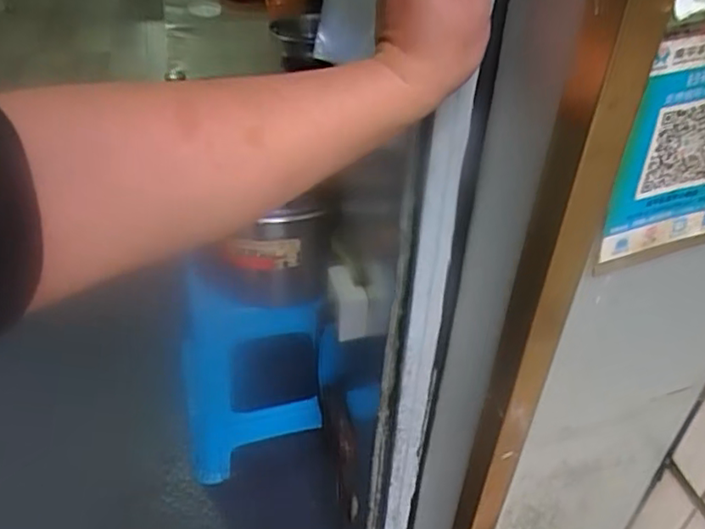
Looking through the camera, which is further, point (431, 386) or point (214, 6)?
point (214, 6)

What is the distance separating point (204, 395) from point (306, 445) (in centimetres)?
24.4

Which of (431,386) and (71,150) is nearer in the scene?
(71,150)

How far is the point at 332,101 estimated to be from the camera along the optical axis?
0.360m

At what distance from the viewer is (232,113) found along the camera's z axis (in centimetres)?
32.6

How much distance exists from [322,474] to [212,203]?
44.30 inches

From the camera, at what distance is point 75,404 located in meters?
1.452

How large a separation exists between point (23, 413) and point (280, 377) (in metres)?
0.600

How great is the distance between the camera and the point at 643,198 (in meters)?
0.371

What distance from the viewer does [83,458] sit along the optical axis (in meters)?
1.448

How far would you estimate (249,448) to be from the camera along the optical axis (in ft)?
4.573

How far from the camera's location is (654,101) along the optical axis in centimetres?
32.3

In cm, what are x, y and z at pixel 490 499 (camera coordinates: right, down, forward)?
(12.1, 20.4, 55.1)

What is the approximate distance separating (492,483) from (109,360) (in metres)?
1.084

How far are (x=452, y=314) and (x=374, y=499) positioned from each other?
316 mm

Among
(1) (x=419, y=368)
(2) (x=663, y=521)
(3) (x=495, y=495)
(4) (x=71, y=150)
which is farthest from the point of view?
(2) (x=663, y=521)

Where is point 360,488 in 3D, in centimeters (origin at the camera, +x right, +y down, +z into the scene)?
(1.9, 44.7, 128.3)

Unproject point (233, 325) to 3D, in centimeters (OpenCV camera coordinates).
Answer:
(-23.6, 12.0, 129.2)

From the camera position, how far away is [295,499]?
1333 millimetres

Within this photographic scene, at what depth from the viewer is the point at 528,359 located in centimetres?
44.0

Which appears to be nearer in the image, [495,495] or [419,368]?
[495,495]

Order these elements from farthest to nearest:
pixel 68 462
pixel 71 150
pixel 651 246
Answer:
pixel 68 462 > pixel 651 246 > pixel 71 150

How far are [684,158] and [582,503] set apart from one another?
1.358 feet
